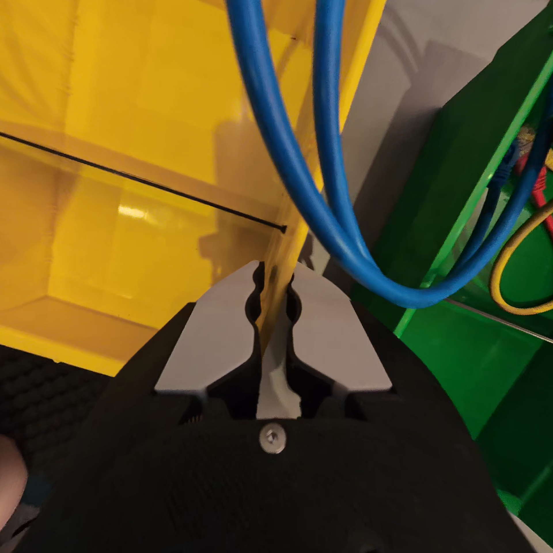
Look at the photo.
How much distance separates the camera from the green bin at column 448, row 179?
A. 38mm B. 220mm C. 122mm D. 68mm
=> C
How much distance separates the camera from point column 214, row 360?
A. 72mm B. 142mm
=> A
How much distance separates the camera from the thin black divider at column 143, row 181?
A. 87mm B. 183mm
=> B
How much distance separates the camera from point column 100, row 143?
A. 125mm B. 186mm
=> B
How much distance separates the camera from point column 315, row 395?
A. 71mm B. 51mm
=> A
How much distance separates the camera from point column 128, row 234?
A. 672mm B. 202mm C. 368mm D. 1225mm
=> B
